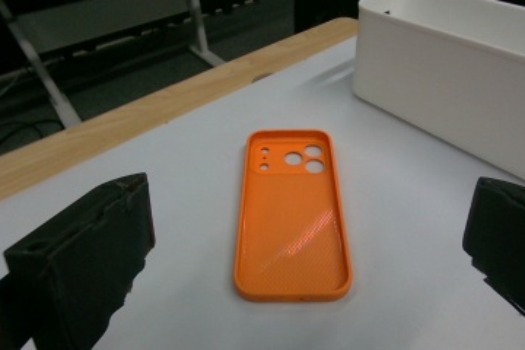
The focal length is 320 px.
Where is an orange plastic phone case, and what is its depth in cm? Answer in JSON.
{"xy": [292, 266], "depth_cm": 21.1}
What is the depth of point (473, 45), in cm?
23.1
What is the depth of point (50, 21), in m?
1.263
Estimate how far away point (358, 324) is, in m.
0.186
